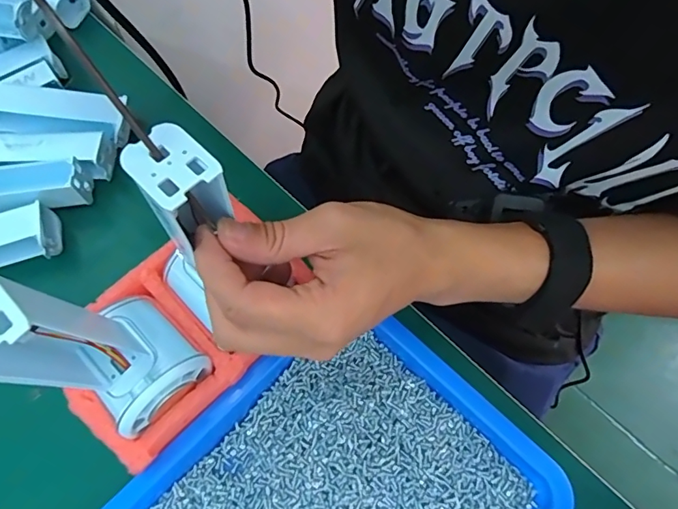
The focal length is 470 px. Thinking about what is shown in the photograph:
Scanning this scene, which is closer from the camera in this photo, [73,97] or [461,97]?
[461,97]

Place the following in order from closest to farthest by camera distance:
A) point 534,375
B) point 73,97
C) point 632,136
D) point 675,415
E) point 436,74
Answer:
point 632,136 → point 436,74 → point 73,97 → point 534,375 → point 675,415

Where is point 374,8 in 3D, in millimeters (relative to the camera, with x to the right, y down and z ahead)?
(23, -158, 307)

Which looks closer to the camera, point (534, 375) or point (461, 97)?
point (461, 97)

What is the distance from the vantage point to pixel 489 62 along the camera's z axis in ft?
0.884

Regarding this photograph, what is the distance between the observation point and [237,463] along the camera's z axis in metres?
0.271

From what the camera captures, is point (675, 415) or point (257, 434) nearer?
point (257, 434)

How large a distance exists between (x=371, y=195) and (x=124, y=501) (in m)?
0.268

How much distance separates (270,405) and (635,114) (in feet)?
0.800

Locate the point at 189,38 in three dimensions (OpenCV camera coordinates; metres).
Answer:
(-0.159, -0.229, 0.498)

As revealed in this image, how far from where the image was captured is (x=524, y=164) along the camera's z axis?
30.2 centimetres

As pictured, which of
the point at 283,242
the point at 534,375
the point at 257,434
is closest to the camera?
the point at 283,242

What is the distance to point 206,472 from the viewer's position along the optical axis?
0.880ft

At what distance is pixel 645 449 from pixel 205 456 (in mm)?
1037

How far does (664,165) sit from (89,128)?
0.365 m

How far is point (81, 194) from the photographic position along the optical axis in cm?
34.0

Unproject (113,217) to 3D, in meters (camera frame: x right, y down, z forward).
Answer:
(-0.170, -0.028, 0.352)

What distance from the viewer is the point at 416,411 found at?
27.3cm

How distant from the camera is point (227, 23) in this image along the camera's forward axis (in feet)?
1.690

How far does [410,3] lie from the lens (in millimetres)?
279

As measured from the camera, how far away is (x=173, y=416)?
0.248 meters

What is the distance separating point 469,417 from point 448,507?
0.159 feet

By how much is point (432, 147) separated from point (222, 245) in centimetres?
20.3
